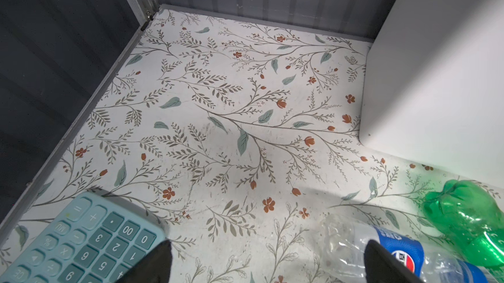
Horizontal direction the green bottle at (496, 245) must be moved in the image to align with the gripper: left.
In this photo, the way the pale blue calculator at (98, 237) must go, left or right, to reach the green bottle at (496, 245) is right.
